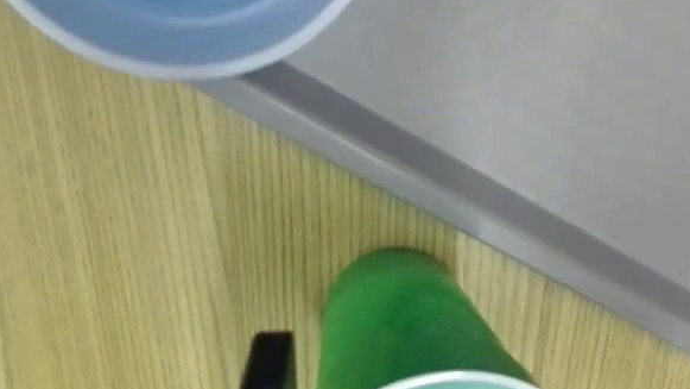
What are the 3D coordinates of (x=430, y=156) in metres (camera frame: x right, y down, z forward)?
(0.032, -0.014, 0.330)

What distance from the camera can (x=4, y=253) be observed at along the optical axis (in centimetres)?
33.7

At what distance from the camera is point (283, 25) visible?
201 millimetres

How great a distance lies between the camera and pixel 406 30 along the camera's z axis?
0.317 m

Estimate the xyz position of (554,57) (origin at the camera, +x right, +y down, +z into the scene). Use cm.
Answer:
(7.7, -5.0, 32.5)

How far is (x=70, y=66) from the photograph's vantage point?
1.030ft

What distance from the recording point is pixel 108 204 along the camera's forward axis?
0.333 meters

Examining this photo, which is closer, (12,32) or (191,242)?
(12,32)

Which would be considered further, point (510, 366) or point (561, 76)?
point (561, 76)

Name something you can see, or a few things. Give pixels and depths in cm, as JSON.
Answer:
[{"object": "green cup", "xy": [400, 332], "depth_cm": 27.2}]

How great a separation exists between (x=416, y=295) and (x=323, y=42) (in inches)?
3.76

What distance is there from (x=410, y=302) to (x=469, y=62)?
0.301 ft

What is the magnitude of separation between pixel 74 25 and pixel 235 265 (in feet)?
0.542

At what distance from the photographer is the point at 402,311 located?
0.289m

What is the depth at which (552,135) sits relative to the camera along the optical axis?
1.101 feet

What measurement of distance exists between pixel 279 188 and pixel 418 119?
0.059 metres

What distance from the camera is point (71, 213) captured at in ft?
1.093

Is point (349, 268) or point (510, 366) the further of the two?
point (349, 268)
